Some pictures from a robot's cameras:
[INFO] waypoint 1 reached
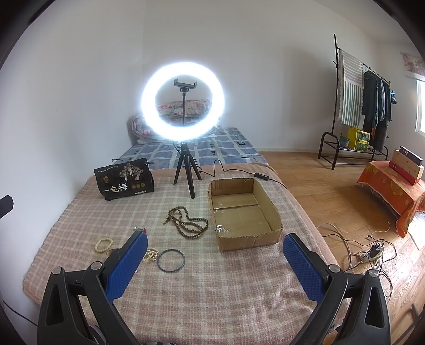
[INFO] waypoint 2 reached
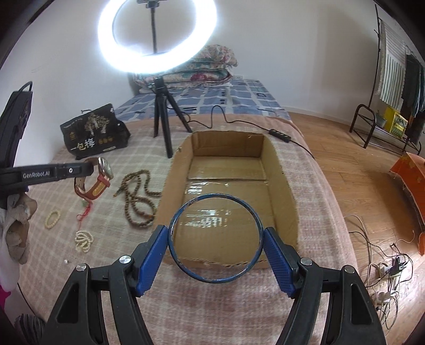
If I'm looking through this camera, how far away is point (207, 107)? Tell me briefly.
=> It's about 68.0cm away.
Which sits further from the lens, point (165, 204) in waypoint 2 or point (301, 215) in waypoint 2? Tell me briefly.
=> Looks like point (301, 215) in waypoint 2.
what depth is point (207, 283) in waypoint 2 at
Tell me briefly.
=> About 18.8cm.
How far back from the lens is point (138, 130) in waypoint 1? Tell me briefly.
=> Looks like 122.6cm.
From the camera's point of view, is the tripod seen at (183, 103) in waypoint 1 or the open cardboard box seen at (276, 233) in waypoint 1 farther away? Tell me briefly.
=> Looks like the tripod.
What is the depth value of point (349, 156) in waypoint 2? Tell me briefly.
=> 94.2cm from the camera.
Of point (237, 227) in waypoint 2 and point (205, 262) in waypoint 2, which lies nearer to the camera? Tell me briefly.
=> It's point (205, 262) in waypoint 2.
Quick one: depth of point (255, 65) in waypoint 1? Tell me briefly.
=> That's 140.1cm.
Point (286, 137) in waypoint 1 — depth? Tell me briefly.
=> I'd say 188.5cm.
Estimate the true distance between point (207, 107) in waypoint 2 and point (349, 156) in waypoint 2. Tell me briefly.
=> My estimate is 114.0cm.
